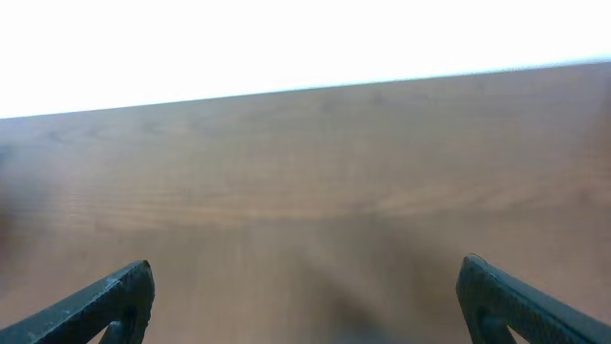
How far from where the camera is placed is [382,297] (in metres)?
0.268

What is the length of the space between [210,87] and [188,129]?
0.119m

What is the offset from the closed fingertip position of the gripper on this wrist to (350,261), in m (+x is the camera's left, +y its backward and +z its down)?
(-0.047, -0.206, 0.053)

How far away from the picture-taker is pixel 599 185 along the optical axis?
339 mm

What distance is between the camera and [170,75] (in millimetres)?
601

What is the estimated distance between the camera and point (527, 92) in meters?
0.509

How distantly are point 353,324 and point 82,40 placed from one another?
0.657 metres

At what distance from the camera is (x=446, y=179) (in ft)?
1.224

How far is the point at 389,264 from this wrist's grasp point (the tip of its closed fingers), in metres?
0.222

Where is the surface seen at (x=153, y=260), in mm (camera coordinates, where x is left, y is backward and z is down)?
(159, -327, 95)

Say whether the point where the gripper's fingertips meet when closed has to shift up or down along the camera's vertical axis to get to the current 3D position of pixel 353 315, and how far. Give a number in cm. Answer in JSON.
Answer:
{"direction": "down", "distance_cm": 8.7}

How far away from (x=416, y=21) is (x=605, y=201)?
1.210ft

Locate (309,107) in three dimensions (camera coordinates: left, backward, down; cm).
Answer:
(-1.3, -54.9, -11.1)

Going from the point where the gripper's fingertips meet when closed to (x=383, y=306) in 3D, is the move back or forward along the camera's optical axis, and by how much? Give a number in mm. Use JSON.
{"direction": "forward", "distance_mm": 168}

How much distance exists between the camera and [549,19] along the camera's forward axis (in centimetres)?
51.5

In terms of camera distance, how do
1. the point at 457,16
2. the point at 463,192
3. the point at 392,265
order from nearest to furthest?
the point at 392,265 → the point at 463,192 → the point at 457,16

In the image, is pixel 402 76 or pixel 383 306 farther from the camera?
pixel 402 76

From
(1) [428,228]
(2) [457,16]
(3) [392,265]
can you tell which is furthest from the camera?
(2) [457,16]

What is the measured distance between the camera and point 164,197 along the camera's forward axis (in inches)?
15.88

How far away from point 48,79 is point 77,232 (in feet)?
1.407

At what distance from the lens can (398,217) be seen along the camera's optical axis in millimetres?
335

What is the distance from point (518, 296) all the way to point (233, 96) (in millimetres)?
608

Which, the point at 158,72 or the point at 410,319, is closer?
the point at 410,319

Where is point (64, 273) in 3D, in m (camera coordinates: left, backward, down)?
(0.253, -0.325, 0.109)

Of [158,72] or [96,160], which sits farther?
[158,72]

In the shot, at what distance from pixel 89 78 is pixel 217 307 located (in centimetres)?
57.2

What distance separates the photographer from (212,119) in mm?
554
